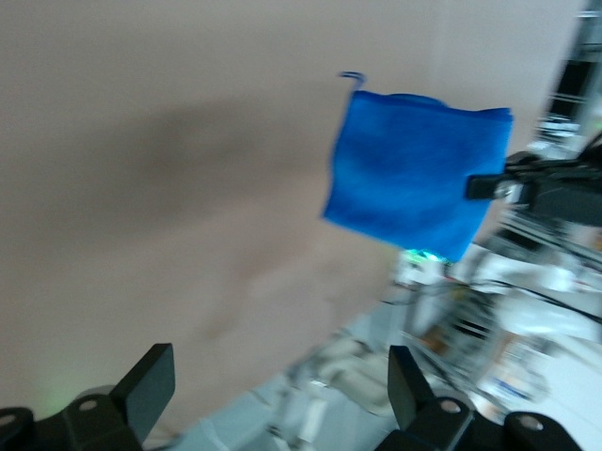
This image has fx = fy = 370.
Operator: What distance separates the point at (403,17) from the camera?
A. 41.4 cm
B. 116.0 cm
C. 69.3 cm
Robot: C
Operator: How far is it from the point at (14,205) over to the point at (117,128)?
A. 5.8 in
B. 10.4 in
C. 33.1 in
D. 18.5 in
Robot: A
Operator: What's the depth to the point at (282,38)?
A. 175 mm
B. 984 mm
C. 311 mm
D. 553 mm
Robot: D
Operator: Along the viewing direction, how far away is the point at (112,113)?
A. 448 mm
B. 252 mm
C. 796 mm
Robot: A
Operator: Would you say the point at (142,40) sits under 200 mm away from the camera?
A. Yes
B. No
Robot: B
